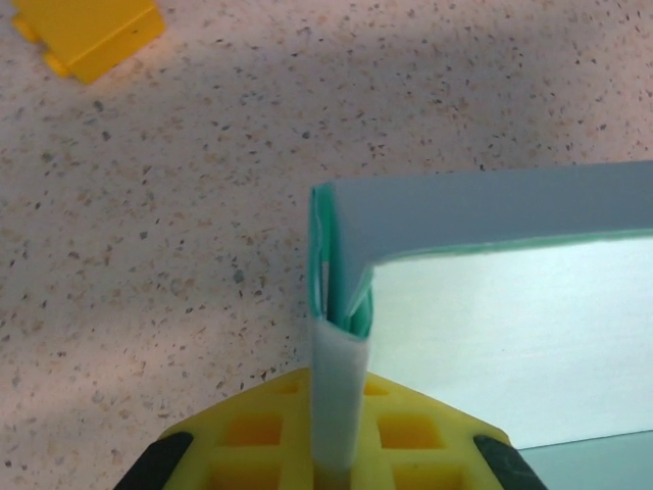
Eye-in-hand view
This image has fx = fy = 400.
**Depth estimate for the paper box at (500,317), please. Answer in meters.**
0.100

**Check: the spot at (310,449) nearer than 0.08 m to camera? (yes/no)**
Yes.

